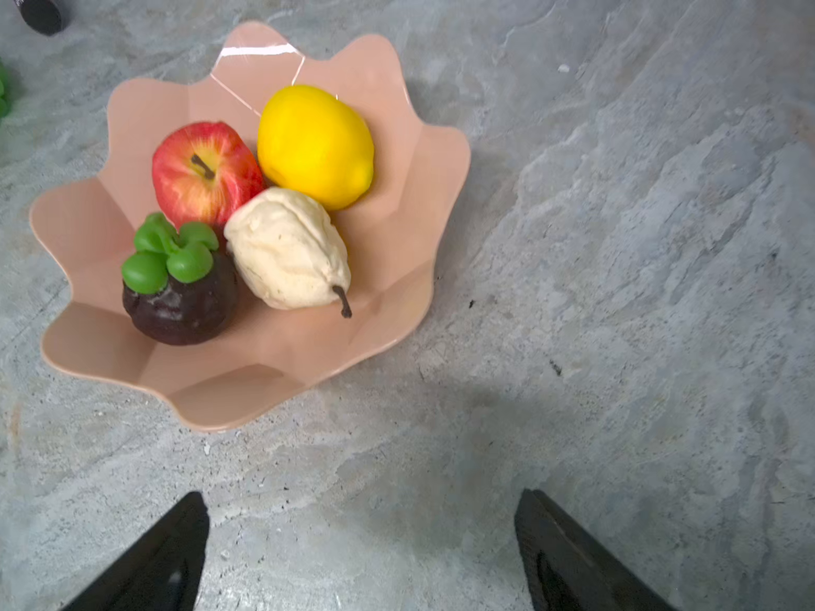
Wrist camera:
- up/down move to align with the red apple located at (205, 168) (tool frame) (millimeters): up by 64
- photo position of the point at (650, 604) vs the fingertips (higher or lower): lower
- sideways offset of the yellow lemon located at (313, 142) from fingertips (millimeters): left by 24
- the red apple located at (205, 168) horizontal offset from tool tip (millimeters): left by 85
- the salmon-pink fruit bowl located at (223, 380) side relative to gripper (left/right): left
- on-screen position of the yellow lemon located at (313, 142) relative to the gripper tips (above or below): above
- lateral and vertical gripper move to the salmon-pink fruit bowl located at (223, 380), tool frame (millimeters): left by 69, down by 26
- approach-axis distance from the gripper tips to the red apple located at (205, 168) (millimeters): 150
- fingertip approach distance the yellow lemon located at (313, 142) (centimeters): 15.6
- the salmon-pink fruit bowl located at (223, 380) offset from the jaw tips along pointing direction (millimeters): 87
